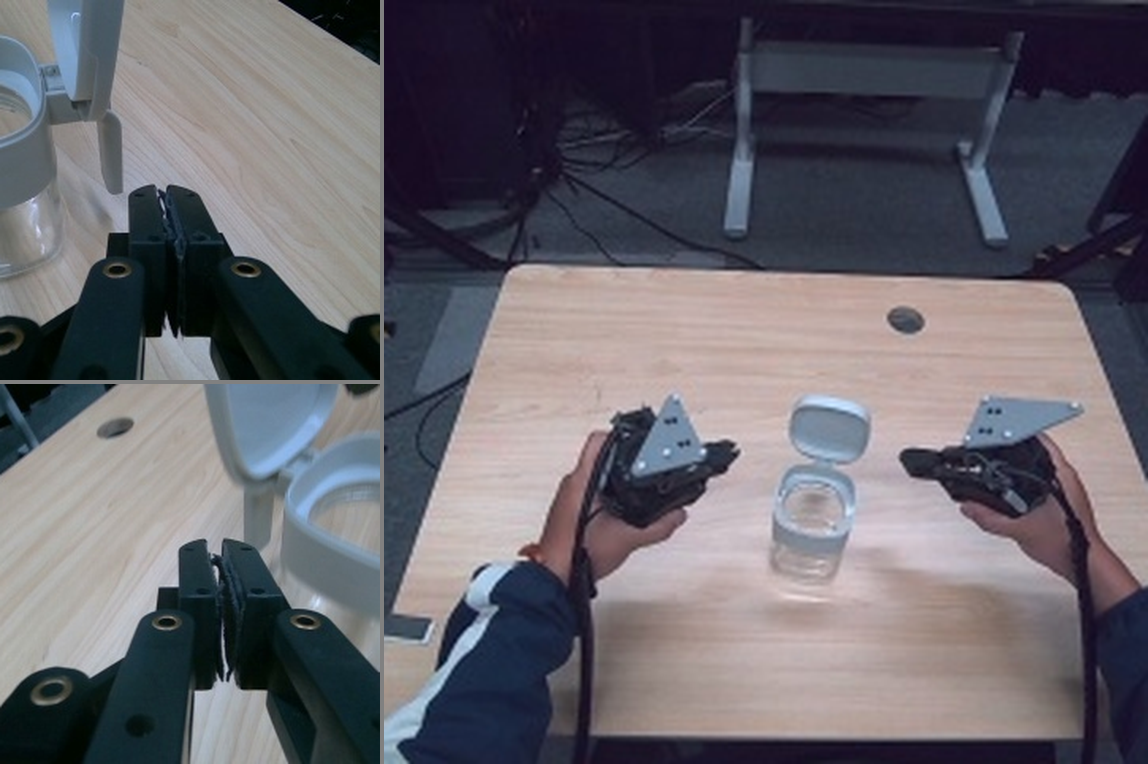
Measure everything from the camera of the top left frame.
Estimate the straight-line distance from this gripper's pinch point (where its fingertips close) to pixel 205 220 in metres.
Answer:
0.027

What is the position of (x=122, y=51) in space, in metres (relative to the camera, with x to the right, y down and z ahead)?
(-0.068, -0.140, 0.340)

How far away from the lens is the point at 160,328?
0.262 ft

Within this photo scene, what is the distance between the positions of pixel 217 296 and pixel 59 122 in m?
0.101

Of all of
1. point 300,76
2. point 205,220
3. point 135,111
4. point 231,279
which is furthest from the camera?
point 300,76

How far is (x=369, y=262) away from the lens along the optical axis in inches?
9.74

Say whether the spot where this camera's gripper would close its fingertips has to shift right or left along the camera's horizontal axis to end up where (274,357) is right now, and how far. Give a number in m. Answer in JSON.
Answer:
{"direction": "right", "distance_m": 0.022}

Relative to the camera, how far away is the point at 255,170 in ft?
0.910

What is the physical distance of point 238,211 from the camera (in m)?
0.248

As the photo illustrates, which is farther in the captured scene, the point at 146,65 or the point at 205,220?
the point at 146,65

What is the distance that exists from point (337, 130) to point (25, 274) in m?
0.284

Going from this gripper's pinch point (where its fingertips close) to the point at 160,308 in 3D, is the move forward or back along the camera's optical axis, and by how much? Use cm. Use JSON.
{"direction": "back", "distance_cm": 3.3}

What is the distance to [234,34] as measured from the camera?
40.4 cm

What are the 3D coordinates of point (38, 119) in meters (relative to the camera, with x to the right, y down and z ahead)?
(-0.056, -0.026, 0.121)

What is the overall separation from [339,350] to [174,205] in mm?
53

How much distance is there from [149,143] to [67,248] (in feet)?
0.356

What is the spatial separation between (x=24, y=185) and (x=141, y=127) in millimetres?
161

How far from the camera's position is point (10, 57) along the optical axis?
5.84 inches

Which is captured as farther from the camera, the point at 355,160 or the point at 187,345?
the point at 355,160

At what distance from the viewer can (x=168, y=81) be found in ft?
1.065

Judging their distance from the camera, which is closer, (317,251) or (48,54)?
(317,251)

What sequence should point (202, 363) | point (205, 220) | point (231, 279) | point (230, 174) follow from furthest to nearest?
1. point (230, 174)
2. point (202, 363)
3. point (205, 220)
4. point (231, 279)

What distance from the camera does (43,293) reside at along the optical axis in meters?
0.182

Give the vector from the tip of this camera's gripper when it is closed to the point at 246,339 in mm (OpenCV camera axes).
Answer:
(19, 18, -53)

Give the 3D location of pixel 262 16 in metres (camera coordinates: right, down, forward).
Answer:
(0.087, -0.214, 0.443)

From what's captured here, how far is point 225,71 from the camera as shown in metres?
0.352

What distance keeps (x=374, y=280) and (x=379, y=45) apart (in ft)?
6.505
